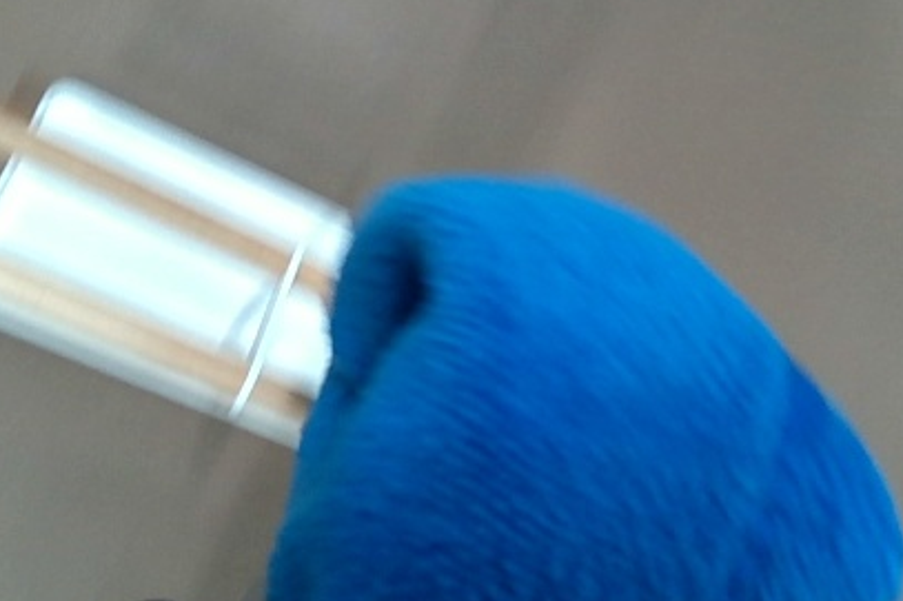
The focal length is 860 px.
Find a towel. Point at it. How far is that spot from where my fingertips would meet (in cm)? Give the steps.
Where the fingertips would meet: pixel (396, 531), depth: about 16.4 cm
Towel: pixel (577, 464), depth: about 9.7 cm
Forward = object depth - fingertip depth = 9.7 - 16.4 = -6.7 cm
Right of the fingertips: about 2.5 cm
Down from the fingertips: about -3.3 cm
Total distance = sqrt(forward^2 + right^2 + down^2) = sqrt((-6.7)^2 + 2.5^2 + (-3.3)^2) = 7.9 cm
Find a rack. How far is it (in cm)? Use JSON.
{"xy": [143, 260], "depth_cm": 39.5}
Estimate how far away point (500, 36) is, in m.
0.448
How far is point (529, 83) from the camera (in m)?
0.452
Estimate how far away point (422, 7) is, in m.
0.437
